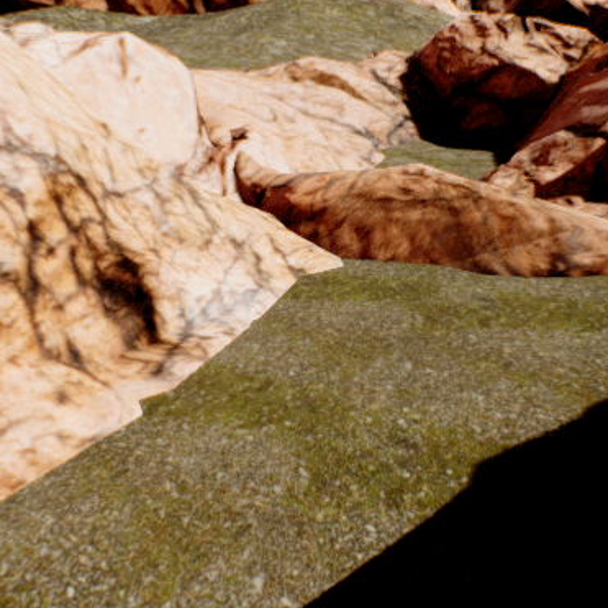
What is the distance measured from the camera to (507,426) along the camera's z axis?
520cm

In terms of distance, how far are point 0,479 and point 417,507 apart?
3946 millimetres

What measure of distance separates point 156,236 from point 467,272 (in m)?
4.84

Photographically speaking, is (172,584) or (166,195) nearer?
(172,584)

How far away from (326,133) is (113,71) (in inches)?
287

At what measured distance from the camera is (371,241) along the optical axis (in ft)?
31.1

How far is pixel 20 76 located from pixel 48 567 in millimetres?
5752

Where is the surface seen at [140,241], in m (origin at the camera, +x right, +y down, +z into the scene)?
(-2.21, -0.88, 7.29)

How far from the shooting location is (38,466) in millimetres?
5615

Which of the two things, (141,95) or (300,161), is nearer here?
(141,95)

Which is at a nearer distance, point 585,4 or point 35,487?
point 35,487

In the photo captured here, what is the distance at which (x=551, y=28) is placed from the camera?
677 inches

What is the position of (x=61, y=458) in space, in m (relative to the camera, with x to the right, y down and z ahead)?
(-2.45, 1.54, 5.73)

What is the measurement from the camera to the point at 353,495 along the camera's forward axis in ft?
15.9

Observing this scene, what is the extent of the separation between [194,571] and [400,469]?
195 centimetres

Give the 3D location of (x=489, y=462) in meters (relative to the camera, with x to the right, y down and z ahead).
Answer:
(1.72, 1.45, 4.87)

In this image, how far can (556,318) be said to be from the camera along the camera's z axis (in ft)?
22.1

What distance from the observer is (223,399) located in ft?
20.5

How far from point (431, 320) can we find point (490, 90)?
13.1 m

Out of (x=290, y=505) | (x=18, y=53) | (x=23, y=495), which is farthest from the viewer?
(x=18, y=53)

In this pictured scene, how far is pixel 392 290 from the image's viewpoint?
8.18m

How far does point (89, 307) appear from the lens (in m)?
6.72

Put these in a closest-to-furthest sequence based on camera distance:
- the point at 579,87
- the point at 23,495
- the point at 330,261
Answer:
the point at 23,495
the point at 330,261
the point at 579,87
